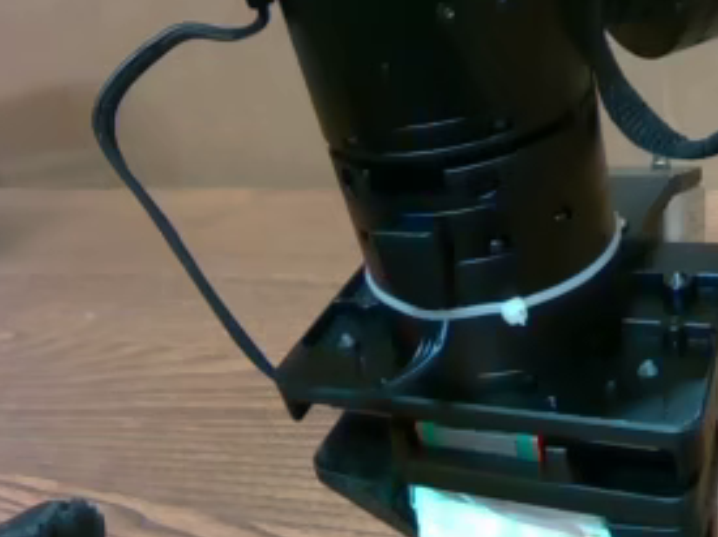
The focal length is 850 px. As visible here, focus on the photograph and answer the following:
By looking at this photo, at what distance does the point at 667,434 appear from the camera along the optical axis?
0.16 metres

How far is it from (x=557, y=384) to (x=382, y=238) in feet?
0.16

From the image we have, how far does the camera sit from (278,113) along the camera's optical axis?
0.79 metres

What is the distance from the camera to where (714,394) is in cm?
16.4

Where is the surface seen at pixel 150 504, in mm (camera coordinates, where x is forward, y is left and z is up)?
(427, 96, -111)

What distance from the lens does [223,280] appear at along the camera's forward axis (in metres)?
0.65

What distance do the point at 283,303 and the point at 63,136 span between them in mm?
471

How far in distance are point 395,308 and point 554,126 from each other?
55 mm

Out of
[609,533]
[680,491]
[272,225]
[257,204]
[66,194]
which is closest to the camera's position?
[680,491]

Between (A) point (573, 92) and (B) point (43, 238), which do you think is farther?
(B) point (43, 238)

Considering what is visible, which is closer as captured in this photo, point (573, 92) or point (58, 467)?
point (573, 92)

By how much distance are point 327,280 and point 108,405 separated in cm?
16.4

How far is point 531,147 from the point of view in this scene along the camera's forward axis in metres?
0.15

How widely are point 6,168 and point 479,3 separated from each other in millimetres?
981

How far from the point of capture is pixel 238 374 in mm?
518

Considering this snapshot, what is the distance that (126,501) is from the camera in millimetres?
434

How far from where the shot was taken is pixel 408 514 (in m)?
0.21

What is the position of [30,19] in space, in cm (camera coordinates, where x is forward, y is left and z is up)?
(88.8, 31.6, 24.6)

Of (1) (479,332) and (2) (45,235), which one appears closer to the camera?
(1) (479,332)

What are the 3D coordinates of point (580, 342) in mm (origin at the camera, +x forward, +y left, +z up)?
(176, -47, -16)

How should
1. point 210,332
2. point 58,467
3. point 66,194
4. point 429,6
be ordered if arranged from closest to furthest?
1. point 429,6
2. point 58,467
3. point 210,332
4. point 66,194

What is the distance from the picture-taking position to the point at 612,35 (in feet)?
0.57

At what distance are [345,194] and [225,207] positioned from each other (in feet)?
2.08
